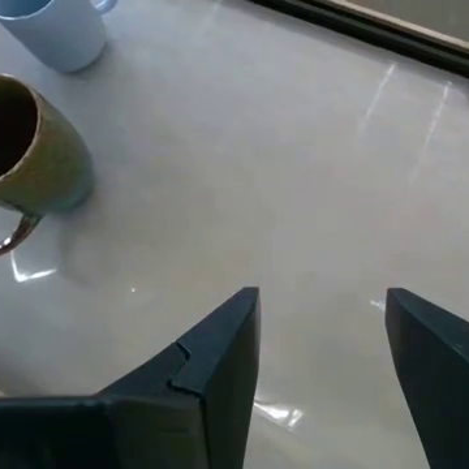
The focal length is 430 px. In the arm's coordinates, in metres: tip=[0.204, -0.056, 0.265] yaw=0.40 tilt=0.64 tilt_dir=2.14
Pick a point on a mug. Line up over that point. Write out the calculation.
Mug: pixel (4, 149)
Going straight down, the gripper lands at: (342, 340)
Error right in the picture: about -0.308 m
Error up in the picture: about 0.169 m
Picture right, in the arm's axes = (cos(yaw), sin(yaw)) = (cos(0.40), sin(0.40)) = (0.921, 0.389)
Picture up, in the arm's axes = (-sin(yaw), cos(yaw)) = (-0.389, 0.921)
Move = error right * picture right + error up * picture up = -0.308 * (0.921, 0.389) + 0.169 * (-0.389, 0.921) = (-0.349, 0.036) m
New position = tip + move = (0.204, -0.056) + (-0.349, 0.036) = (-0.145, -0.020) m
Distance to move = sqrt((-0.349)^2 + 0.036^2) = 0.351 m
Lined up before moving (within 0.02 m)? 0.351 >= 0.02, so no
